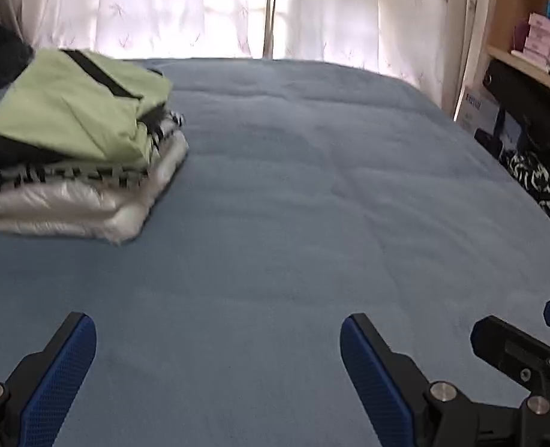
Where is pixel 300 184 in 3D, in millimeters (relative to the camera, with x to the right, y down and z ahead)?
(56, -84, 795)

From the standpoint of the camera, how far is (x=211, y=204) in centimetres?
70.1

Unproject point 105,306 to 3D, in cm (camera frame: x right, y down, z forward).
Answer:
(-24.7, 12.5, 49.3)

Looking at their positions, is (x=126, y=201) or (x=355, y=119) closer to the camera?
(x=126, y=201)

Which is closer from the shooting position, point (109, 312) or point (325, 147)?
point (109, 312)

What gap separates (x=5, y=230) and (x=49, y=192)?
0.15 meters

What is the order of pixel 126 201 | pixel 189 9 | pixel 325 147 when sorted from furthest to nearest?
pixel 189 9, pixel 325 147, pixel 126 201

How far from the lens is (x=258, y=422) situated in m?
0.40

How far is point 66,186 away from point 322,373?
49.9 centimetres

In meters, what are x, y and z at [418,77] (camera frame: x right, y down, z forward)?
(0.740, -0.716, 1.650)

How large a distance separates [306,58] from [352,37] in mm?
258

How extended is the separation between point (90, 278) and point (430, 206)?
2.364 feet

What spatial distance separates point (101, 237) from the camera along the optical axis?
593 millimetres

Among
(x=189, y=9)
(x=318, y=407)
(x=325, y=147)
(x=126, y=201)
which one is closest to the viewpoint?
(x=318, y=407)

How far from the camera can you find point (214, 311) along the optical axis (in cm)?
51.9

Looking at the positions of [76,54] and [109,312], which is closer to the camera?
[109,312]

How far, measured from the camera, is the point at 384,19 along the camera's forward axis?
153.1 centimetres

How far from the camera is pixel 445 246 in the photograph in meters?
0.70

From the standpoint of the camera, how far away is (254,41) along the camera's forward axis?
1.62 meters

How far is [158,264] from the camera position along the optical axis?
0.57 m

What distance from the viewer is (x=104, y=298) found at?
19.84 inches

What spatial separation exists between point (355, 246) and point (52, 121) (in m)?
0.60

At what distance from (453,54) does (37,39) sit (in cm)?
208.2
